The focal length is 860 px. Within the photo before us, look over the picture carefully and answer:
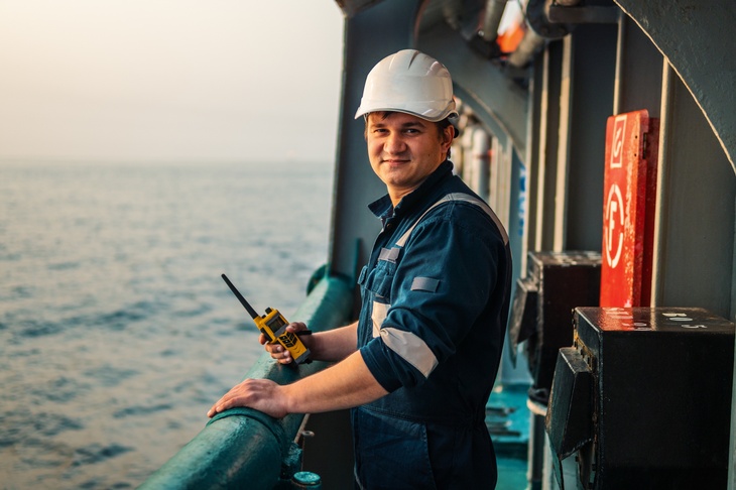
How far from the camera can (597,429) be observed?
2078 mm

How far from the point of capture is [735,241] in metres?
2.21

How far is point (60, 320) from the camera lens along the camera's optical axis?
37250 mm

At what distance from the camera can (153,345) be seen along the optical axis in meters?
34.1

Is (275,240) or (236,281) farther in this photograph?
(275,240)

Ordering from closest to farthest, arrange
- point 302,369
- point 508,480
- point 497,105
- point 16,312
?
point 302,369
point 508,480
point 497,105
point 16,312

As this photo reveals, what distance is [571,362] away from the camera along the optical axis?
7.31 feet

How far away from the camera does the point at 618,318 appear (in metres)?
2.24

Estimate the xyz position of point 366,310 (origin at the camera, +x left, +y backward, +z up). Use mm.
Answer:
(4, -2406, -183)

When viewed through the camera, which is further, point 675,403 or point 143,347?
point 143,347

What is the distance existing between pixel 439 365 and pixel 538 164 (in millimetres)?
3981

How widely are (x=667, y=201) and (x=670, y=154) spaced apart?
0.43ft

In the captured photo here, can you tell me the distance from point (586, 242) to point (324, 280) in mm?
1389

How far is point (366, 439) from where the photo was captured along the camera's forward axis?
235cm

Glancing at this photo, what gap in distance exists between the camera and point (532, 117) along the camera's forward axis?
610 centimetres

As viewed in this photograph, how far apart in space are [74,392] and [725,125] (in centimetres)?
2782

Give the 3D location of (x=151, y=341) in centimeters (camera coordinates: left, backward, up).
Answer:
(887, -3512, -395)

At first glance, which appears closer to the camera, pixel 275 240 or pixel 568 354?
pixel 568 354

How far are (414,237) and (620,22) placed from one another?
178 centimetres

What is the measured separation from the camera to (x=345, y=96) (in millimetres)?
4172

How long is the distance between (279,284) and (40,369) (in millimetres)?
17388

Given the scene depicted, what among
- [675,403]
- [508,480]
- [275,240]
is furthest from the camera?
[275,240]

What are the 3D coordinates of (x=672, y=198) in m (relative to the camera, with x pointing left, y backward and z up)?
(-0.85, -2.38, 0.13)
